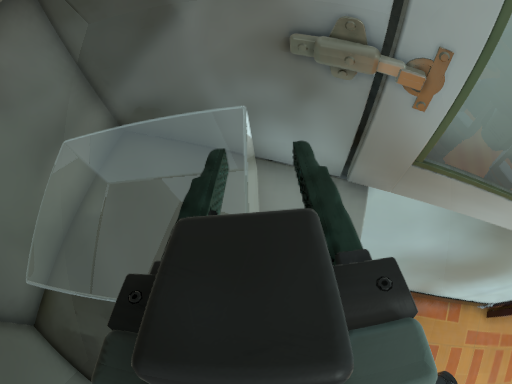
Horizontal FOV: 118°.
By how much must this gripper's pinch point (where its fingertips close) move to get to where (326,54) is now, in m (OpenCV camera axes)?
(0.045, -0.068, -0.022)

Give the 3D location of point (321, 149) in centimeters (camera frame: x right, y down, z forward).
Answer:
(7.2, -4.7, 26.5)

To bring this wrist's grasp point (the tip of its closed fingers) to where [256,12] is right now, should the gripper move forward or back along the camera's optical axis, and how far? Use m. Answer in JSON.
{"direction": "back", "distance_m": 0.021}

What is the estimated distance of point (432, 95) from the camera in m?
0.143

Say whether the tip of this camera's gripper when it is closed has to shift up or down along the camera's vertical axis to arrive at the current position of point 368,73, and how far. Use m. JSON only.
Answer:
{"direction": "up", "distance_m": 0.057}

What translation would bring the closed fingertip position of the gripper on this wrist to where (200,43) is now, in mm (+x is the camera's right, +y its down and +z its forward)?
(-51, -104, 18)

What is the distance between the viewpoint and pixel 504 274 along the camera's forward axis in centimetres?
48.4

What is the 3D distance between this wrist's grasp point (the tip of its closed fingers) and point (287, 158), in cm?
14.2

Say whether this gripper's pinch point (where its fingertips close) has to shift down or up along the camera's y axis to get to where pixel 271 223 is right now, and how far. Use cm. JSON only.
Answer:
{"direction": "down", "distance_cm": 3.1}

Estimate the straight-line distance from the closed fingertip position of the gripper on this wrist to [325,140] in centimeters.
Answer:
11.2

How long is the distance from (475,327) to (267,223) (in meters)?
1.726

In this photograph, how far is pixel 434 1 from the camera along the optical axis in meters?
0.086

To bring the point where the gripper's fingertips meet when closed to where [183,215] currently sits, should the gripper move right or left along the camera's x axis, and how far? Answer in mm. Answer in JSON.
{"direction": "left", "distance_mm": 35}

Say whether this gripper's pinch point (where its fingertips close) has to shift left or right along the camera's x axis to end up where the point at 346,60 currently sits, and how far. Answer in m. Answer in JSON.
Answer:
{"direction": "right", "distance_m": 0.058}

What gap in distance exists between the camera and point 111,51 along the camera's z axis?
0.703 ft

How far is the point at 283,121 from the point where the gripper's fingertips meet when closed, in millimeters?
96

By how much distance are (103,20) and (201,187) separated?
218 mm

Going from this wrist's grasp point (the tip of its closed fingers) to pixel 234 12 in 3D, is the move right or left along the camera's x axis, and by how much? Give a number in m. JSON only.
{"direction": "left", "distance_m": 0.019}

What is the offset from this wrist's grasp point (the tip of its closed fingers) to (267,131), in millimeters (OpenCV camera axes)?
(10, -42, 102)
